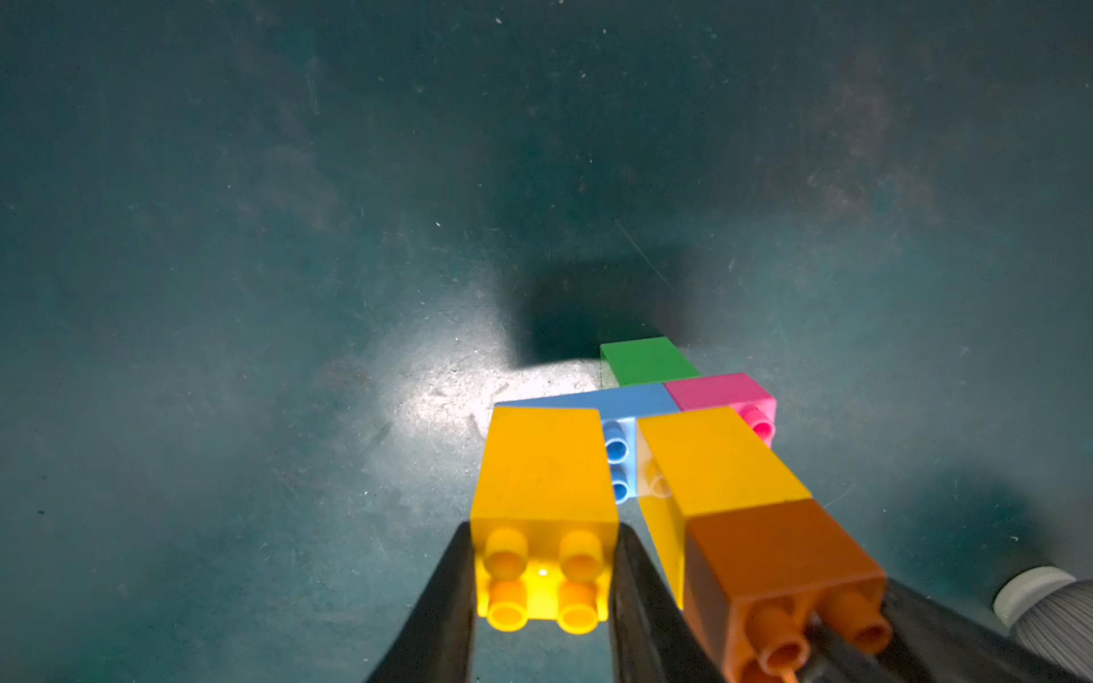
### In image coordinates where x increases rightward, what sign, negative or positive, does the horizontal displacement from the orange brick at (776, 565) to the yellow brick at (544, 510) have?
negative

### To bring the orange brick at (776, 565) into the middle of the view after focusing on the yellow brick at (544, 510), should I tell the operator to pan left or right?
right

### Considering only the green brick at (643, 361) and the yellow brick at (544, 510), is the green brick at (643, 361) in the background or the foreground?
the background

